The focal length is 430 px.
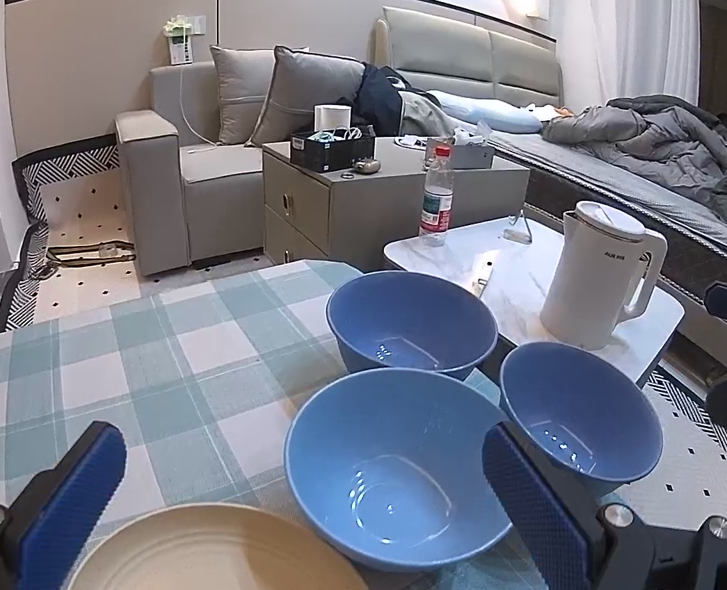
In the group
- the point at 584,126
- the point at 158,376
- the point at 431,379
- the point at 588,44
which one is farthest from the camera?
the point at 588,44

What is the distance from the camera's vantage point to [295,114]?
1588 mm

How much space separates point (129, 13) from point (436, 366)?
6.601 ft

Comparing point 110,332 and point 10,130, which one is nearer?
point 110,332

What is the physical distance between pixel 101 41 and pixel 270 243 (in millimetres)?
1328

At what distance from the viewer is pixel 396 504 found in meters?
0.309

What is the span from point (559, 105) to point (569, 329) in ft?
10.597

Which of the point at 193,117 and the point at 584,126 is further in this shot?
the point at 584,126

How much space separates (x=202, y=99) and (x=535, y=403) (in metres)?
1.874

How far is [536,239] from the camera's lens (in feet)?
3.615

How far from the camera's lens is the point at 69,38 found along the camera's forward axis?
1319 millimetres

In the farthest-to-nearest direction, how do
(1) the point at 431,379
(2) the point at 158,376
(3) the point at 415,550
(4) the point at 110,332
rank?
(4) the point at 110,332, (2) the point at 158,376, (1) the point at 431,379, (3) the point at 415,550

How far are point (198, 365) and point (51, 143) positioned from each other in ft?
6.016

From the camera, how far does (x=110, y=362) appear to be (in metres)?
0.422

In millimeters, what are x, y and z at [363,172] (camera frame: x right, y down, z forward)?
(4, -283, 964)

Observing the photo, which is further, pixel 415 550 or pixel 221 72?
pixel 221 72

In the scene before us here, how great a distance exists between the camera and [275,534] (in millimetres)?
255

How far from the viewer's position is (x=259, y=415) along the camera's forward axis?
39.2 centimetres

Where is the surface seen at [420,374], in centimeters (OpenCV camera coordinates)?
(4.7, 6.3, 33.9)

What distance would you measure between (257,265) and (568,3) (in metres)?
3.337

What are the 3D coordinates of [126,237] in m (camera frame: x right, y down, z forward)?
(-1.032, -0.260, 1.656)

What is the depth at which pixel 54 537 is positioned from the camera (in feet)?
0.192

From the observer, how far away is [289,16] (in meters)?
1.847
